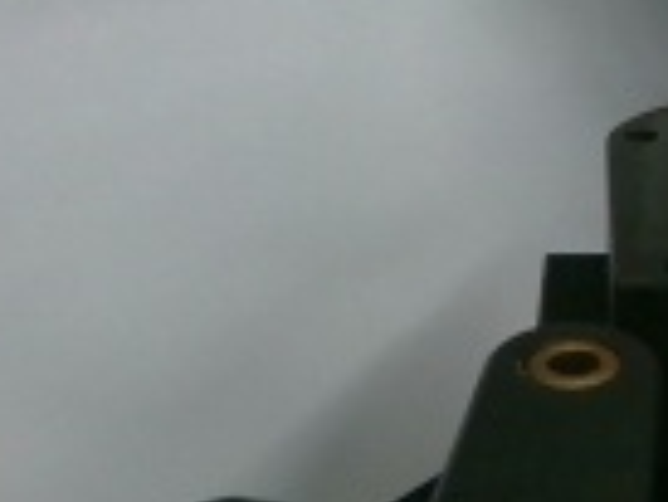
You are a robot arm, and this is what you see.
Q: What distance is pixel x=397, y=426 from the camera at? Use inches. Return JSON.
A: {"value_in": 5.8}
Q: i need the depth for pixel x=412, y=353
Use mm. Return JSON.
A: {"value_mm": 151}
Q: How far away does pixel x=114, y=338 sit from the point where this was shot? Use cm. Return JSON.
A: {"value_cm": 15.9}
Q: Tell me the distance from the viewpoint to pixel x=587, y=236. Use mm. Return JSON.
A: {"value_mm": 154}
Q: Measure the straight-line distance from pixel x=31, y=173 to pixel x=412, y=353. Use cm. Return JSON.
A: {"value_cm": 6.5}
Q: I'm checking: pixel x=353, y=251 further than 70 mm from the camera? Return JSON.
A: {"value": true}
